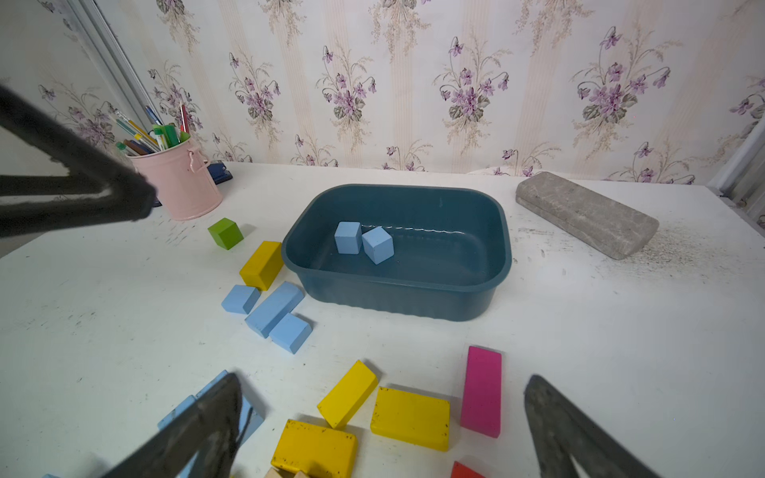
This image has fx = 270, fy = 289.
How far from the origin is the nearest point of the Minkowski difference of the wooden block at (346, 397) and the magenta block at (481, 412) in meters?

0.074 m.

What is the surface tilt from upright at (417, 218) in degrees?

30 deg.

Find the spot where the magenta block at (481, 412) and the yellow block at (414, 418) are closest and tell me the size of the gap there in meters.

0.011 m.

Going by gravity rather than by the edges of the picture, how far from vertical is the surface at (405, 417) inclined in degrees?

87 deg.

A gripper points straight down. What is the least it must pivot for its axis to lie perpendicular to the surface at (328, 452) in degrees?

0 deg.

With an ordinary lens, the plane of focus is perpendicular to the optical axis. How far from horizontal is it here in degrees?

51 deg.

